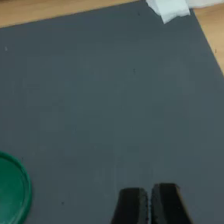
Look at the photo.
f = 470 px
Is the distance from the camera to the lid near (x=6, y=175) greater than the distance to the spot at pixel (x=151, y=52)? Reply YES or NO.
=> NO
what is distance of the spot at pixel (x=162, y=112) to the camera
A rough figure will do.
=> Around 390 mm
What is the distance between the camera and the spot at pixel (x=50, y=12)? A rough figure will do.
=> Around 493 mm
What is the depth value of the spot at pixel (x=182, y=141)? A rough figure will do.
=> Around 369 mm
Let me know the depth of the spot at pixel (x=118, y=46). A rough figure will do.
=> Around 447 mm
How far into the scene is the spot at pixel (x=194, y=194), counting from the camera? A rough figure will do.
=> Around 339 mm
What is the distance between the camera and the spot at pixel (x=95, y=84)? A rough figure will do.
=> Around 419 mm
